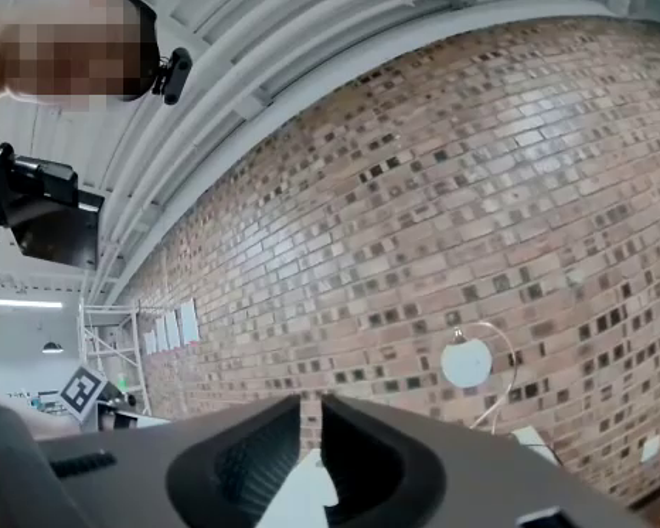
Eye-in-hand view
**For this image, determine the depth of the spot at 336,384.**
Roughly 75.6 centimeters.

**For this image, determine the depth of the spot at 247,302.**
Roughly 102.7 centimeters.

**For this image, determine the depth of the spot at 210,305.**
Roughly 116.6 centimeters.

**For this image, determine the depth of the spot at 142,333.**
Roughly 168.1 centimeters.

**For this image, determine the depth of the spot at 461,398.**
Roughly 56.6 centimeters.

